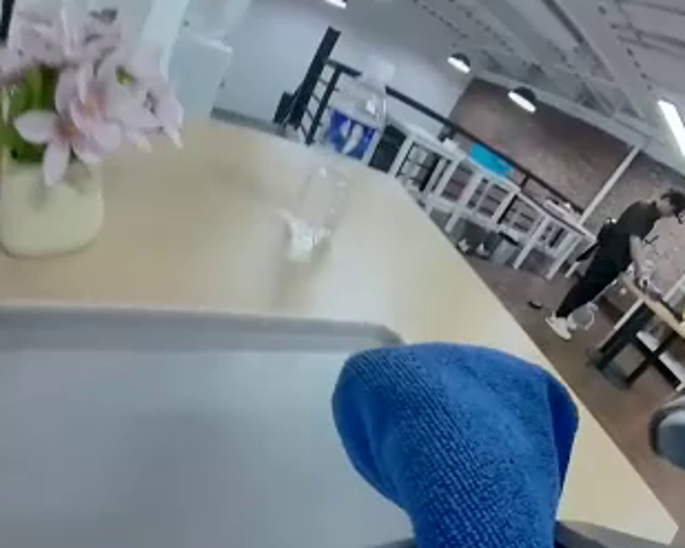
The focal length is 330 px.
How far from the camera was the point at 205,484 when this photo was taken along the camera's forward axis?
0.562ft

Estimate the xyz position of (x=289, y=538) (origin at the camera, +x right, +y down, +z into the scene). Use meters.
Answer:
(-0.040, 0.135, 0.155)

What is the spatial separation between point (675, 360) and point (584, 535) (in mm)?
4897

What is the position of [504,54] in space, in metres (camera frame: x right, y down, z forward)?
(2.586, -4.352, 5.626)

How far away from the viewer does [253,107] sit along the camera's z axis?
16.767 feet

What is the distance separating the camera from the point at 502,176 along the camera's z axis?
10.955ft

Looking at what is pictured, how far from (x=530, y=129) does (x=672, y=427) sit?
7.010m

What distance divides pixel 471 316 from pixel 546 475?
1.351 ft

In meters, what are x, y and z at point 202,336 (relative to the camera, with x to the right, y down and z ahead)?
(-0.104, 0.041, 0.259)

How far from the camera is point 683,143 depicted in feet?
9.117

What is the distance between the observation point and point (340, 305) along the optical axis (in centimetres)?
37.8

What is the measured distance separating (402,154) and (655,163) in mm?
4235

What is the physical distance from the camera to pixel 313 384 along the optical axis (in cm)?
25.2

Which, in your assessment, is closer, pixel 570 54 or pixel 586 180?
pixel 570 54

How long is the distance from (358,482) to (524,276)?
3.897 m

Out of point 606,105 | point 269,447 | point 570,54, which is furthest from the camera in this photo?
point 606,105

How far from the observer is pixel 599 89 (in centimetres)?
435.8

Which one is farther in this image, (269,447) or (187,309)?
(187,309)

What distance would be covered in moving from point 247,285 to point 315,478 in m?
0.213

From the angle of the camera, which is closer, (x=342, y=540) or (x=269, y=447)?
(x=342, y=540)

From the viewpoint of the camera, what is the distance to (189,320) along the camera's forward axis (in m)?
0.257

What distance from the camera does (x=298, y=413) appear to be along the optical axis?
226 mm

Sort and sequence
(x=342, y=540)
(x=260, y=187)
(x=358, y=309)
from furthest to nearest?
(x=260, y=187) → (x=358, y=309) → (x=342, y=540)
